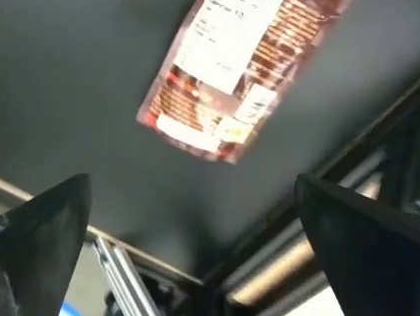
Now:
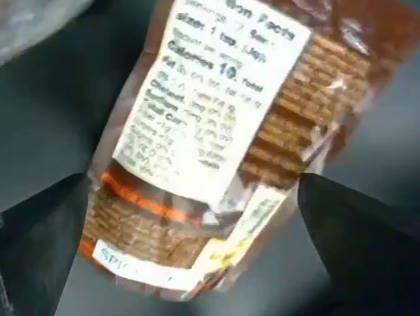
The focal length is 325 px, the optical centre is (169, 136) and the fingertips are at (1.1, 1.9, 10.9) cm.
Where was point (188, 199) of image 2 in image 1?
[213, 88]
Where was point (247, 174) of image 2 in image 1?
[249, 76]
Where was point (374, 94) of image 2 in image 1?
[323, 34]
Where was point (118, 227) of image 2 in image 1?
[172, 103]
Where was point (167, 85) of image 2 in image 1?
[206, 20]
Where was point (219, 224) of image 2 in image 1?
[232, 108]
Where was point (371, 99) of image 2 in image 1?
[321, 36]
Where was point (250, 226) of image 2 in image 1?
[251, 114]
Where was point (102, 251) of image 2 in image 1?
[161, 119]
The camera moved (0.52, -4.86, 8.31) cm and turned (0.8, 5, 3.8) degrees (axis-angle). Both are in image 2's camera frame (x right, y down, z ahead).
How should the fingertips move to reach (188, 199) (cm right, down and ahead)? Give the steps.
In image 1: (213, 88)
Lens distortion: small
Corrected for the turn = (213, 88) rotated by (-0.8, -5, -3.8) degrees = (181, 91)
Disparity in y = 91 - 199 = -108 px
Pixels from centre = 91 - 136 = -45 px
Depth = (focal length × move down - pixels from centre × move ahead) / disparity = (325 × (-4.86) - (-45) × 8.31) / (-108) = (-1579.5 - (-373.95)) / (-108) = -1205.55 / (-108) = 11.2 cm
Right of the camera = (x - centre x) × depth / focal length = (188 - 169) × 11.2 / 325 = 0.7 cm
Down from the camera = (y - centre y) × depth / focal length = (199 - 136) × 11.2 / 325 = 2.2 cm
Offset = (right, down, depth) - fingertips = (0.7, 2.2, 11.2) - (1.1, 1.9, 10.9) = (-0.4, 0.3, 0.3) cm
If I closed now, would that point be between the fingertips? yes
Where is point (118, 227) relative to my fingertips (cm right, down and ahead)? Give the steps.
In image 1: (172, 103)
Lens distortion: small
Corrected for the turn = (172, 103) rotated by (-0.8, -5, -3.8) degrees = (142, 108)
Disparity in y = 108 - 227 = -119 px
Pixels from centre = 108 - 136 = -28 px
Depth = (focal length × move down - pixels from centre × move ahead) / disparity = (325 × (-4.86) - (-28) × 8.31) / (-119) = (-1579.5 - (-232.68)) / (-119) = -1346.82 / (-119) = 11.3 cm
Right of the camera = (x - centre x) × depth / focal length = (118 - 169) × 11.3 / 325 = -1.8 cm
Down from the camera = (y - centre y) × depth / focal length = (227 - 136) × 11.3 / 325 = 3.2 cm
Offset = (right, down, depth) - fingertips = (-1.8, 3.2, 11.3) - (1.1, 1.9, 10.9) = (-2.9, 1.3, 0.4) cm
If I closed now, would that point be between the fingertips? maybe
